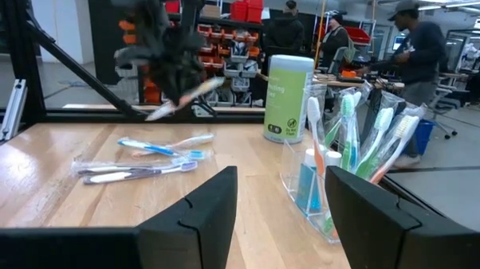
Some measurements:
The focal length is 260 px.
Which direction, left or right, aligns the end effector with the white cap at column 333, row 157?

right

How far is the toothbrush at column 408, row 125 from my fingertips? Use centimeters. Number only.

19.3

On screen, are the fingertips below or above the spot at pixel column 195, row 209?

above

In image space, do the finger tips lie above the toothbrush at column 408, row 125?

no

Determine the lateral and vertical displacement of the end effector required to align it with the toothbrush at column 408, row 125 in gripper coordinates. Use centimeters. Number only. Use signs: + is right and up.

13.5, -2.6

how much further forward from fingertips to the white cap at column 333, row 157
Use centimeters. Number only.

18.3

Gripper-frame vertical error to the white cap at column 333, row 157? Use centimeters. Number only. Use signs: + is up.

-8.2

